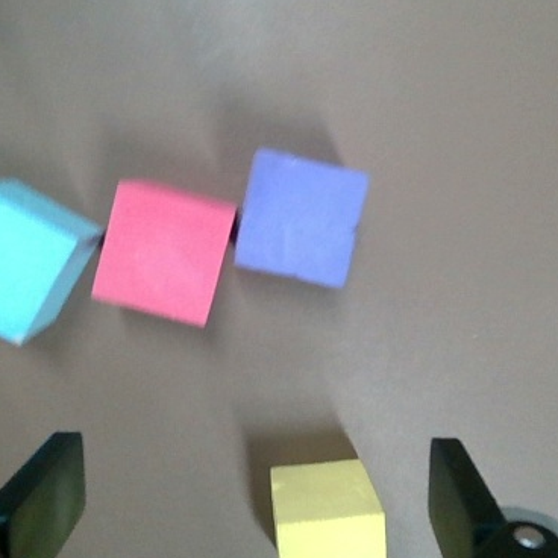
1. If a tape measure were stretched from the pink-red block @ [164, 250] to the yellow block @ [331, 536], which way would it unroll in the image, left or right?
right
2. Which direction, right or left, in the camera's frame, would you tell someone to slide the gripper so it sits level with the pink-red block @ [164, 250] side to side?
left
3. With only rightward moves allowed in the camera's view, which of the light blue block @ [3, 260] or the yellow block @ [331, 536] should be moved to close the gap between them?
the light blue block
